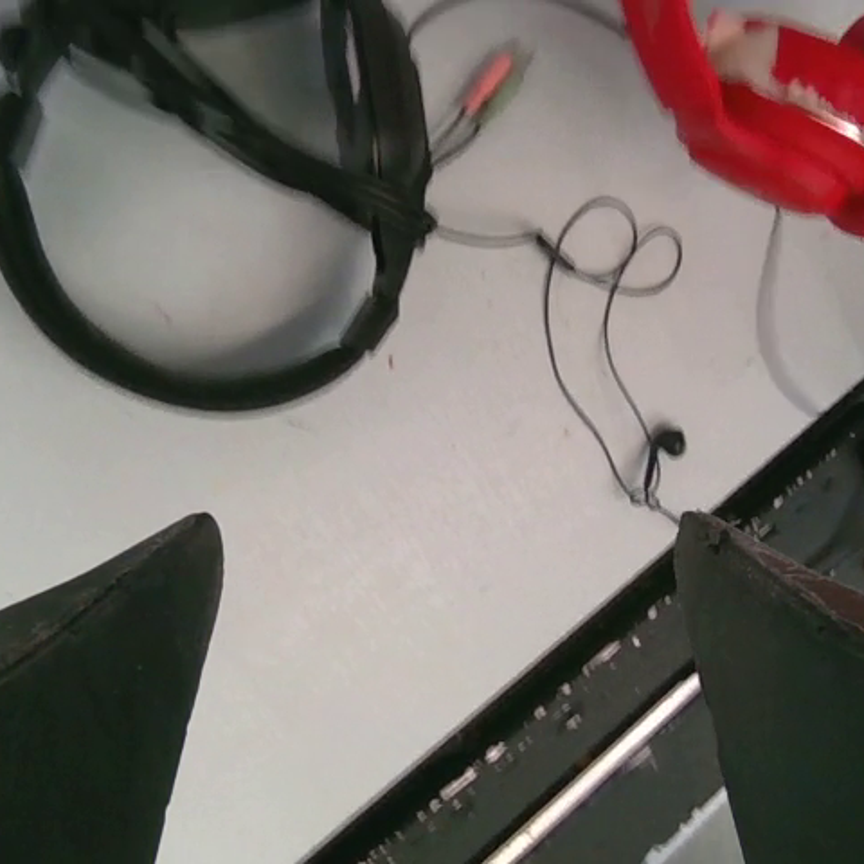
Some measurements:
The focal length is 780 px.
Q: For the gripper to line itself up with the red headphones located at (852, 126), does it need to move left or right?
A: right
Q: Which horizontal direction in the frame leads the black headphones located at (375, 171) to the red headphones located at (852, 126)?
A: right
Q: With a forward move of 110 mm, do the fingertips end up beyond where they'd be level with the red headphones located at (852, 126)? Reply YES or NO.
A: NO
